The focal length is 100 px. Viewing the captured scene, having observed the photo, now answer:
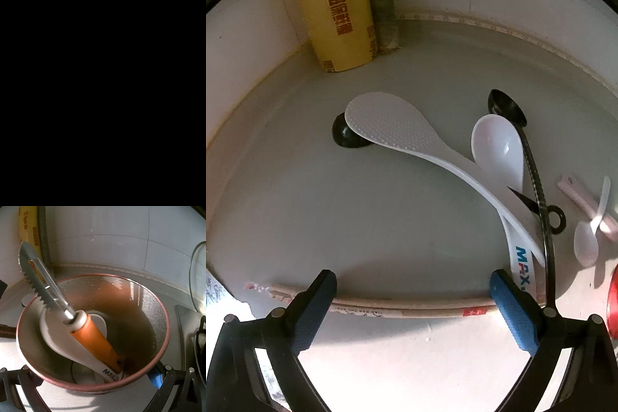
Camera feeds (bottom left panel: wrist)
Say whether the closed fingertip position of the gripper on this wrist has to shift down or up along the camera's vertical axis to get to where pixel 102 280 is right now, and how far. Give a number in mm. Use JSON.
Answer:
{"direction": "up", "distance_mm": 78}

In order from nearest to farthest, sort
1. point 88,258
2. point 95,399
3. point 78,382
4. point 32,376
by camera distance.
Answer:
point 32,376
point 95,399
point 78,382
point 88,258

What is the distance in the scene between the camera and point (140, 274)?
1.106 ft

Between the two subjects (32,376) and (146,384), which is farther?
(146,384)

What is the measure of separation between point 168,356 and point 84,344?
18.2 cm

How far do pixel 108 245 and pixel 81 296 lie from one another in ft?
1.073

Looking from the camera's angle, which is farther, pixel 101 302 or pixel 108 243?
pixel 108 243

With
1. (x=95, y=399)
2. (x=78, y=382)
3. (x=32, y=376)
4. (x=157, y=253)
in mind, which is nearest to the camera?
(x=32, y=376)

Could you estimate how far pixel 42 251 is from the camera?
1.024 feet

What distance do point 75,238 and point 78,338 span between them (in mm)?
447

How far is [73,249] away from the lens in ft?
1.258

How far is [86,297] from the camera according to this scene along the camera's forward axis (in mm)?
109

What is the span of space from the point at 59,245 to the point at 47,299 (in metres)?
0.492

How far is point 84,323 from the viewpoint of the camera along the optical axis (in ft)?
0.265

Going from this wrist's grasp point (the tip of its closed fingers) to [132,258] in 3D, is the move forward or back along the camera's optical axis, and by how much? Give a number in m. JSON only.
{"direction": "forward", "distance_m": 0.199}

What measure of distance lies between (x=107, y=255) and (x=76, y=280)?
1.065 feet

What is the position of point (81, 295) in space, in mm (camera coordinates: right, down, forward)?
(-24, -15, 106)

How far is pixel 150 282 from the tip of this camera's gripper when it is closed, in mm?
320

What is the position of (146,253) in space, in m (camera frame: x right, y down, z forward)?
(0.161, -0.205, 0.290)

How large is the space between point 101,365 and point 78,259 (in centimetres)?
45.1

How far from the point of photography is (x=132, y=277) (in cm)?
35.4

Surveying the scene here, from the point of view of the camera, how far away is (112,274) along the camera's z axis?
1.277 ft

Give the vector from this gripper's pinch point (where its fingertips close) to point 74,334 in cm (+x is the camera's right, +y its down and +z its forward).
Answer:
(-1.6, -2.5, -4.7)

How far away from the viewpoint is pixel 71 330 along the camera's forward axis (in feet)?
0.255

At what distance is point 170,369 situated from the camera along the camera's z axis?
62mm

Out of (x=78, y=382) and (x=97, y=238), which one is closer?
(x=78, y=382)

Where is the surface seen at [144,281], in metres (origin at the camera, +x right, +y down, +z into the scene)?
(0.159, -0.106, 0.344)
